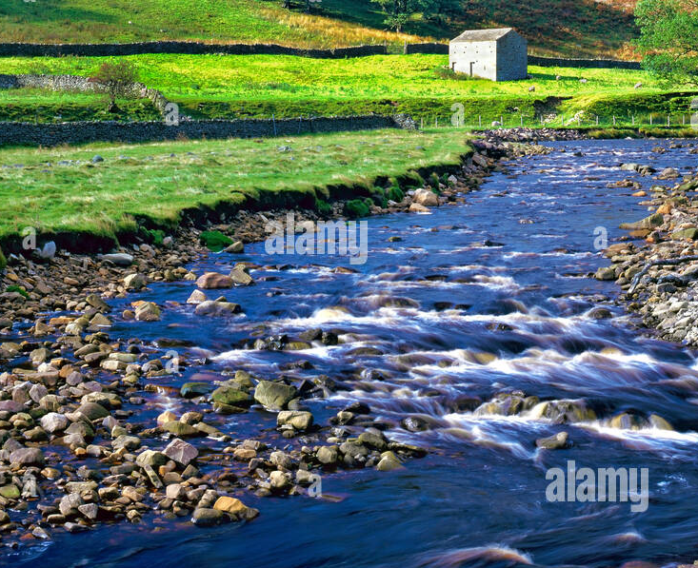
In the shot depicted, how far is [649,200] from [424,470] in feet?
95.0

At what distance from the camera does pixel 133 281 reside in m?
23.7

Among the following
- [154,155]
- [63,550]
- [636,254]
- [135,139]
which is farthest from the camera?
[135,139]

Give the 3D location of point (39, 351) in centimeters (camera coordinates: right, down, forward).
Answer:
(-552, 120, 1728)

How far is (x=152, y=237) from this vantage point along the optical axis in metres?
28.4

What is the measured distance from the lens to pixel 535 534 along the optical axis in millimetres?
11936

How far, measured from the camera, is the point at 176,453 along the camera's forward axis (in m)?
13.1

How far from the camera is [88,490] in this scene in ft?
39.6

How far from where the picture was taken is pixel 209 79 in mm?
73803

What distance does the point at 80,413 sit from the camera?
46.9 feet

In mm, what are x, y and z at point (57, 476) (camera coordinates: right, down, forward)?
(-3779, 2493, 12576)

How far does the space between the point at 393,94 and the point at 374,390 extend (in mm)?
63090

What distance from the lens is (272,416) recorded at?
15.3 metres

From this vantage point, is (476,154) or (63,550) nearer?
(63,550)

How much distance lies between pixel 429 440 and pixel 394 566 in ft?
12.9

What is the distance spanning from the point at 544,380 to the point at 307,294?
7.73 m

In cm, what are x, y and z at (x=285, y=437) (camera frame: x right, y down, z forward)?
(-95, 227, 1447)

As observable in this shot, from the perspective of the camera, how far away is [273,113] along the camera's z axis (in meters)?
65.0

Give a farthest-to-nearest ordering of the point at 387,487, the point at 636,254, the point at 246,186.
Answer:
the point at 246,186, the point at 636,254, the point at 387,487

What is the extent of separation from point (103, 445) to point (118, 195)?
18901 millimetres

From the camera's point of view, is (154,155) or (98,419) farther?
(154,155)

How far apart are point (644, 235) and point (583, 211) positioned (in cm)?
673

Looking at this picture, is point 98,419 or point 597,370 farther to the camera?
point 597,370
